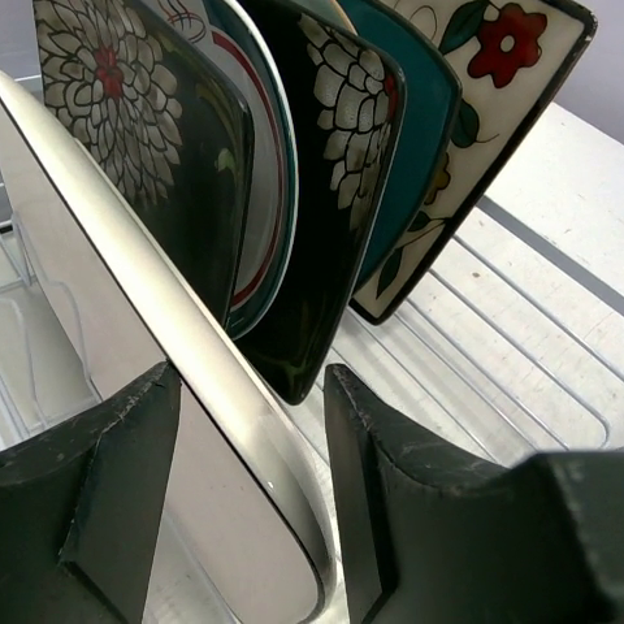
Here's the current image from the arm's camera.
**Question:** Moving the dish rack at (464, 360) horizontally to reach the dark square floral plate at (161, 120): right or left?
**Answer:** left

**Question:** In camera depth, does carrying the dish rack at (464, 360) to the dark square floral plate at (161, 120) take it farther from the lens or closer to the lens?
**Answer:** closer

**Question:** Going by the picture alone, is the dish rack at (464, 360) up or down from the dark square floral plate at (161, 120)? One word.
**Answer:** down

